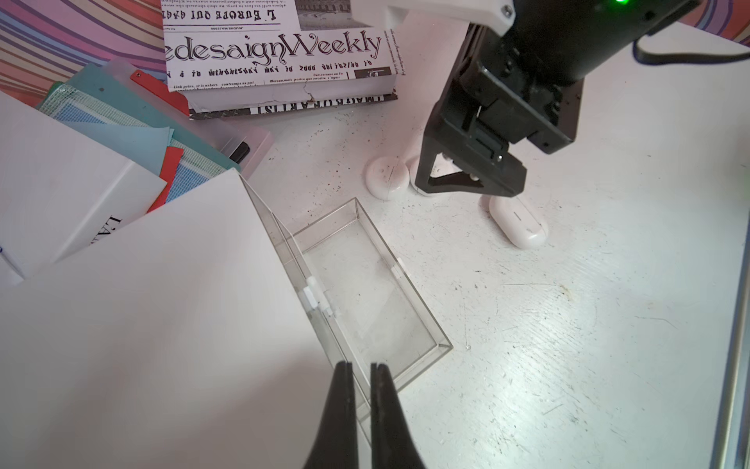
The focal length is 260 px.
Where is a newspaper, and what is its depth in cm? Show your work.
Position in the image: (233, 43)
Edge pixels: (164, 45), (393, 32)
Size in the image = sqrt((393 - 164)**2 + (45 - 32)**2) = 229 px
True size ~ 25.0 cm
Distance = focal length * true size / size in the image = 260 * 25.0 / 229 = 28.4 cm
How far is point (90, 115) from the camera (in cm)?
29.2
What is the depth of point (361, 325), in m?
0.255
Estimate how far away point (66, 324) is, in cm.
12.5
